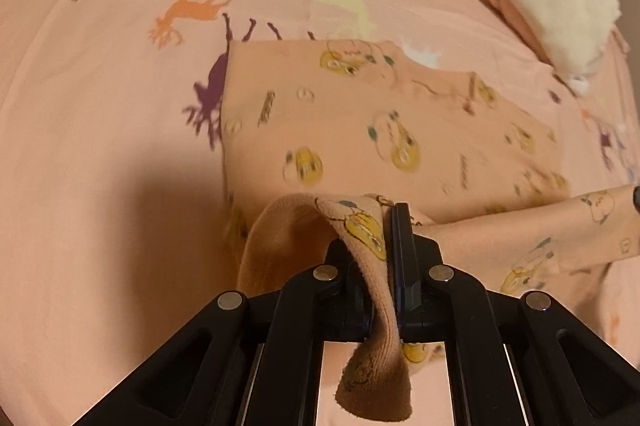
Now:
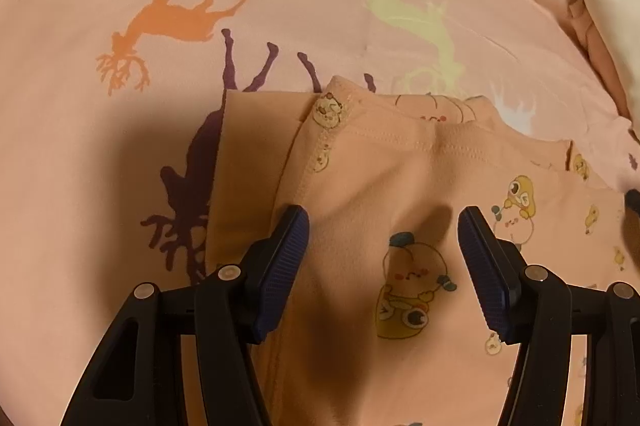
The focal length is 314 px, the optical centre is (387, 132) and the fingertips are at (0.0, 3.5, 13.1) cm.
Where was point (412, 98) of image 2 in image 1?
[337, 41]
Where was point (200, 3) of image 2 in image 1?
[207, 0]
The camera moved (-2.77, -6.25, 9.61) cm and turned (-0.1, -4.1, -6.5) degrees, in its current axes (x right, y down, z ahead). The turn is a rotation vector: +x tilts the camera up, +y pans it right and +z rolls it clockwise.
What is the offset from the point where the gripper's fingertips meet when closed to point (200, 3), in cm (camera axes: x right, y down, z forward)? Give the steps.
Match in image 1: (207, 0)
Lens distortion: too large to triangulate
Estimated depth ≈ 12.7 cm
Right of the camera ≈ -9.3 cm
Down from the camera ≈ -6.4 cm
Offset = (right, down, depth) - fingertips = (-9.3, -6.4, 12.7) - (0.0, 3.5, 13.1) = (-9.3, -9.9, -0.4) cm
Between the fingers? no
